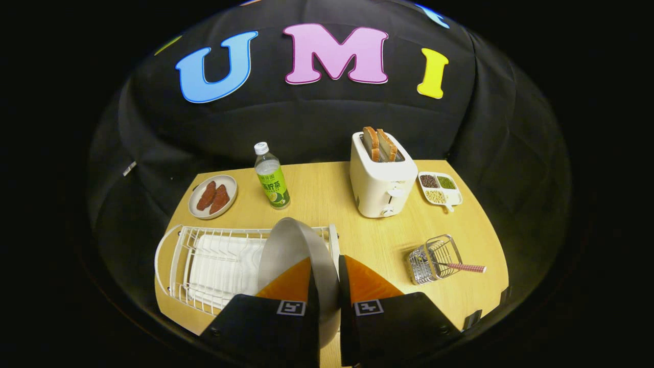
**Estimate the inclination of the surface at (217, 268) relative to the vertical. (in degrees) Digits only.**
88

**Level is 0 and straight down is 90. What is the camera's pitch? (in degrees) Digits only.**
47

